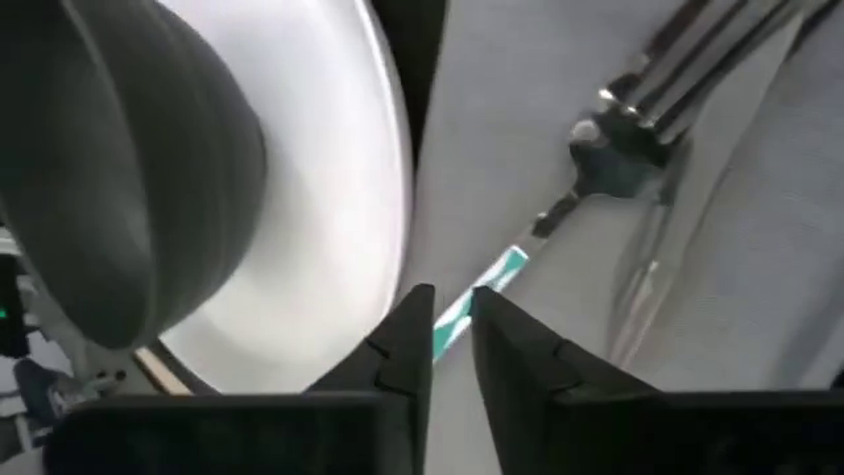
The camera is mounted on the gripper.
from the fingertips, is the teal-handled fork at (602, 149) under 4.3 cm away no
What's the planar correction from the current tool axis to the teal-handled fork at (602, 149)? 3.9 cm to the right; 3.7 cm up
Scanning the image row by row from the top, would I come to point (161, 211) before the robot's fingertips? yes
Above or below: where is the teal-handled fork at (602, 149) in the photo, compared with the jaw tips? above
